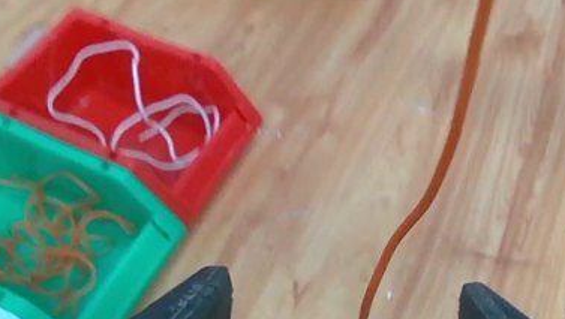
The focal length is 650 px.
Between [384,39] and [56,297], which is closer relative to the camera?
[56,297]

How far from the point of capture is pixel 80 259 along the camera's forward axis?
1.667ft

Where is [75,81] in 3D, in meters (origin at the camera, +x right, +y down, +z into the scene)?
(-0.178, -0.066, 0.588)

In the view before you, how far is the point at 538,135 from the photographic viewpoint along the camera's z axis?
577 mm

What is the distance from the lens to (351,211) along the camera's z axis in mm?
537

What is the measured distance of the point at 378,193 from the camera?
546 mm

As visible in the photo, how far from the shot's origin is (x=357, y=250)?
515 mm

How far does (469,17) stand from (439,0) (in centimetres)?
3.8

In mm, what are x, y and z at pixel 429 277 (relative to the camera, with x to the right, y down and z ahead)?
(116, 93, 498)

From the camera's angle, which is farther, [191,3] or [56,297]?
[191,3]

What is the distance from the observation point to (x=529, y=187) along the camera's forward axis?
545 mm

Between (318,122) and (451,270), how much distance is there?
0.183 m

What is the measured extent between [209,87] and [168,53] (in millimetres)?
42

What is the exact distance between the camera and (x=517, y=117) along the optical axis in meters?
0.591

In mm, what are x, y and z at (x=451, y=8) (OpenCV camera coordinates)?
(179, -159, 680)

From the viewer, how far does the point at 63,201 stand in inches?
20.70

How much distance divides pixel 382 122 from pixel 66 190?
275 mm

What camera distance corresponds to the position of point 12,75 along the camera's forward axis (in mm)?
530

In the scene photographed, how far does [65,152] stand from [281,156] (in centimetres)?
17.9

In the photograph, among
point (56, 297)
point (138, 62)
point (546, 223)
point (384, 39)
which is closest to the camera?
point (56, 297)

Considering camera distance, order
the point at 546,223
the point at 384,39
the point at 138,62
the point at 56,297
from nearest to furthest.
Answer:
the point at 56,297 < the point at 546,223 < the point at 138,62 < the point at 384,39

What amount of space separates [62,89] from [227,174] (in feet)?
0.524

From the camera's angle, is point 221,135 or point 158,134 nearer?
point 221,135
